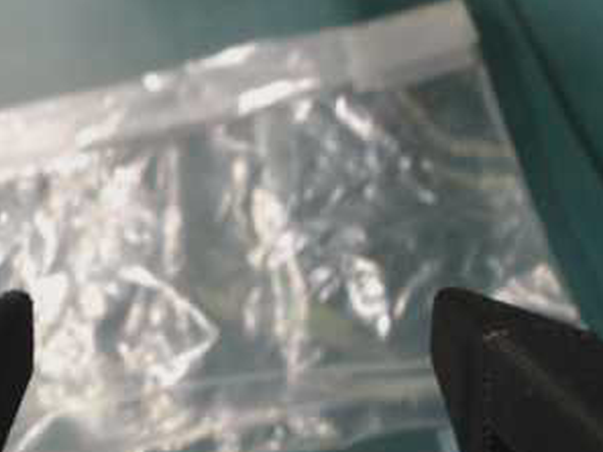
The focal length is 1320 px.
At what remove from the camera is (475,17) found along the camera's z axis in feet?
1.878

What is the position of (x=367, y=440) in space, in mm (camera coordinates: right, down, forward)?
(22, 72, 442)

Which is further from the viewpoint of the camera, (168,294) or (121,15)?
(121,15)

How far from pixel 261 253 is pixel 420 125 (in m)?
0.085

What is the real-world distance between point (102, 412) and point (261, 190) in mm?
113

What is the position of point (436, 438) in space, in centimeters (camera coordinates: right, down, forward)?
(4.5, 7.0, 43.8)

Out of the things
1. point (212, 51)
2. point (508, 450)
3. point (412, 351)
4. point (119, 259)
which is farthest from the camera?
point (212, 51)

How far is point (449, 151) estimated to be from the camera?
518mm

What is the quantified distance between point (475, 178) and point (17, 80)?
227mm

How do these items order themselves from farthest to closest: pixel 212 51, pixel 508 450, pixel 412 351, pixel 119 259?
pixel 212 51, pixel 119 259, pixel 412 351, pixel 508 450

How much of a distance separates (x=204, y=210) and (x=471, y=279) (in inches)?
4.42

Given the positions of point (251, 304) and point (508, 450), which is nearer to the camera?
point (508, 450)

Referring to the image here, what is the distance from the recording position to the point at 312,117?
0.544 meters

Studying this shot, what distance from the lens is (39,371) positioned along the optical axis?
482 millimetres

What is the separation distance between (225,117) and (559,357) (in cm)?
44.9

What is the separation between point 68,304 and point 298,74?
14.3cm

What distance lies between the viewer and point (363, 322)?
46.9 cm

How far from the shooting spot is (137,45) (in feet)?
1.993

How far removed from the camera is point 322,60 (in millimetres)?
566

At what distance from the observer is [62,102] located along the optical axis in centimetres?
58.7

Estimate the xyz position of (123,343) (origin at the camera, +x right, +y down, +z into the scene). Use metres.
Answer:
(-0.066, 0.043, 0.485)

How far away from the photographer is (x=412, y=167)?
20.25 inches

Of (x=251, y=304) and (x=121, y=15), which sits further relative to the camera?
(x=121, y=15)
